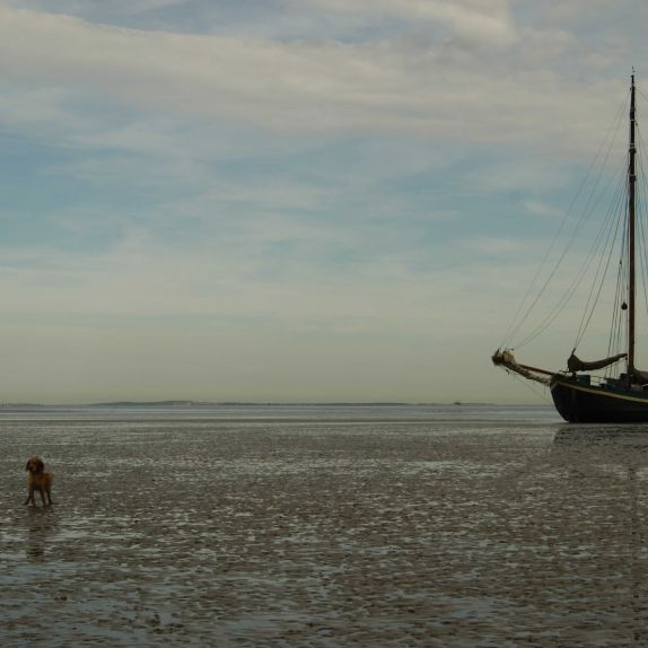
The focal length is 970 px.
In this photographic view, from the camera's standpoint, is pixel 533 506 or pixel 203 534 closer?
pixel 203 534

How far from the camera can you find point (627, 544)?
1663 centimetres

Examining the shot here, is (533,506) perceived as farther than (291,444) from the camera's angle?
No

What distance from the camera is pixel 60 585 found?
13.2 metres

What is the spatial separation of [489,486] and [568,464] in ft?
30.9

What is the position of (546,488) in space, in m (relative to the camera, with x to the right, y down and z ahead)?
(6.18, 4.56, 27.06)

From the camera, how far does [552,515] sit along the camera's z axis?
2087 centimetres

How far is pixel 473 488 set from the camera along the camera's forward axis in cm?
2716

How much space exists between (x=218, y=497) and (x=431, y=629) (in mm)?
14869

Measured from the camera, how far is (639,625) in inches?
423

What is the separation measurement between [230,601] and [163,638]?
1.97 meters

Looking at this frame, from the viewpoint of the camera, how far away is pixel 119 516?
21036 mm

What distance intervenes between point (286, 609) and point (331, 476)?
19.5m

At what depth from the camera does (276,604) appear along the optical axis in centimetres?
1201

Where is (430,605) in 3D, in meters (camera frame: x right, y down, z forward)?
(1.31, 3.45, 11.95)

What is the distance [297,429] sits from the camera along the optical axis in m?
76.6

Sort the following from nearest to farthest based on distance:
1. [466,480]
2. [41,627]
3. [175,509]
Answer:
[41,627]
[175,509]
[466,480]

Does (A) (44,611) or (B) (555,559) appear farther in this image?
(B) (555,559)

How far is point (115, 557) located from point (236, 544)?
2242 millimetres

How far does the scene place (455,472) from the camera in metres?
32.8

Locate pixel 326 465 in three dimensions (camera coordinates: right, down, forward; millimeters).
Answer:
(105, 5282, 36318)

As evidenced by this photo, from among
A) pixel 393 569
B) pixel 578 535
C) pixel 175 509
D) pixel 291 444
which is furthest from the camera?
pixel 291 444

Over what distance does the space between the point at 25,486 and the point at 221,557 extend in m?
14.4
